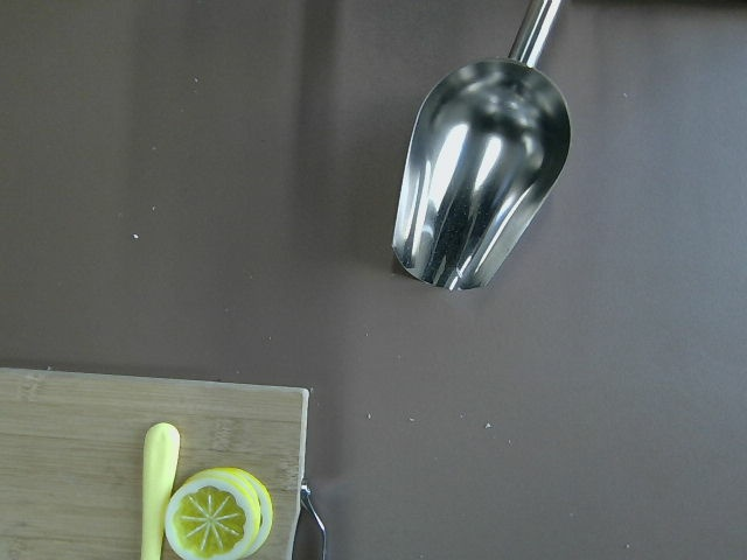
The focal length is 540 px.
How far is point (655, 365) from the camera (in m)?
0.366
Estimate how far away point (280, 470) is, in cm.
35.5
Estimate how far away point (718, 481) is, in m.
0.361
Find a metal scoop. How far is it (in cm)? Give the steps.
Position in the image: (491, 134)
Endpoints: (453, 288), (517, 34)
Size in the image = √((517 - 453)² + (288 - 34)²) = 262 px
Real size ≈ 16.5 cm
Depth = focal length × real size / size in the image = 540 × 16.5 / 262 = 34.0 cm
